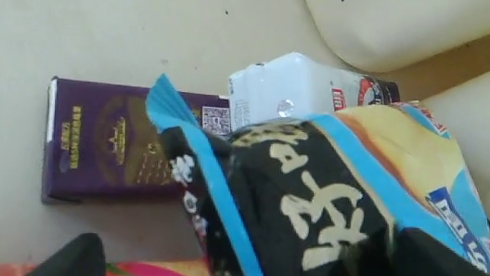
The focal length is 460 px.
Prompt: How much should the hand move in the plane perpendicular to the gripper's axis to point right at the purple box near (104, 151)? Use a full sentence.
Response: The move is 61 mm to the left and 2 mm up.

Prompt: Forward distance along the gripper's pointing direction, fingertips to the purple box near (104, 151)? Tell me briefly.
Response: Around 75 mm to go.

